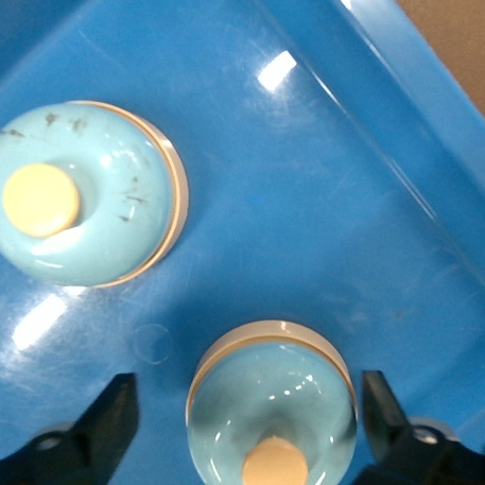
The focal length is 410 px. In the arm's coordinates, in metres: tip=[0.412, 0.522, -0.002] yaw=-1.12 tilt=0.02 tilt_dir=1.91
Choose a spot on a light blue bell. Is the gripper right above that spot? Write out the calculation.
Light blue bell: at (272, 399)
Spot straight below the gripper: (249, 381)
Gap right in the picture ≈ 0.010 m
Gap up in the picture ≈ 0.011 m (as if seen from straight overhead; perspective puts the point's pixel below the landing spot)
Picture right, in the arm's axes = (cos(yaw), sin(yaw)) = (cos(-1.12), sin(-1.12)) = (0.436, -0.900)
Picture up, in the arm's axes = (-sin(yaw), cos(yaw)) = (0.900, 0.436)
Move = gap right · picture right + gap up · picture up = 0.010 · (0.436, -0.900) + 0.011 · (0.900, 0.436) = (0.014, -0.004) m
Target = tip + move = (0.412, 0.522) + (0.014, -0.004) = (0.426, 0.518) m
Length of the move = √(0.014² + (-0.004)²) = 0.015 m
Lined up (within 0.02 m)? 0.015 < 0.02, so yes
